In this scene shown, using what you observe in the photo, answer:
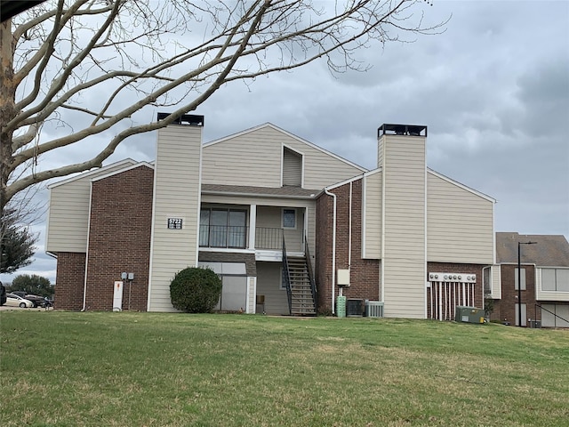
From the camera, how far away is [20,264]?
41.3 meters

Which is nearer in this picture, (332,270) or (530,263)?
(332,270)

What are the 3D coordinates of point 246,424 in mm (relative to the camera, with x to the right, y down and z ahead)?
(-369, 2062, 5859)

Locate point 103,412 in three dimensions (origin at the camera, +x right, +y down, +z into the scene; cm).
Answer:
(-184, 202, 610)

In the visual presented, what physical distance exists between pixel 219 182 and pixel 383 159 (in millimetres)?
7106

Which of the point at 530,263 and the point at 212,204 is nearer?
the point at 212,204

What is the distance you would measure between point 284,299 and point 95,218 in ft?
28.4

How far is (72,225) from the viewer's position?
77.2 feet

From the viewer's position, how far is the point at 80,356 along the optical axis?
29.8 ft

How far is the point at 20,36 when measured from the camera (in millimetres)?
9680

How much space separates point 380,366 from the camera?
9.51 meters

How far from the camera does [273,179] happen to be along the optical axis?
85.8 feet

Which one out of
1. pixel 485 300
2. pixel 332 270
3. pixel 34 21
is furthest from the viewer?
pixel 485 300

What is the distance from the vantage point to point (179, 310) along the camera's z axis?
72.2 ft

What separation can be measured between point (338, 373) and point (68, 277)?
56.2ft

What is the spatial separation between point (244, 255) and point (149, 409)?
18.1 metres

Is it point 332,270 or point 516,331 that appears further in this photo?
point 332,270

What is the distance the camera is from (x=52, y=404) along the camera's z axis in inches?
248

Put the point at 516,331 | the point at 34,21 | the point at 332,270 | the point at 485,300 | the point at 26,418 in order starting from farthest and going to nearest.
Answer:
the point at 485,300
the point at 332,270
the point at 516,331
the point at 34,21
the point at 26,418

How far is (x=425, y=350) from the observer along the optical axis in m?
11.9

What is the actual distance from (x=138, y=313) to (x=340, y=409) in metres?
13.8

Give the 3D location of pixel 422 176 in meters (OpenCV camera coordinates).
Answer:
(5.48, -1.46, 23.77)

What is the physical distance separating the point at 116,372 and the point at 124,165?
19301 millimetres
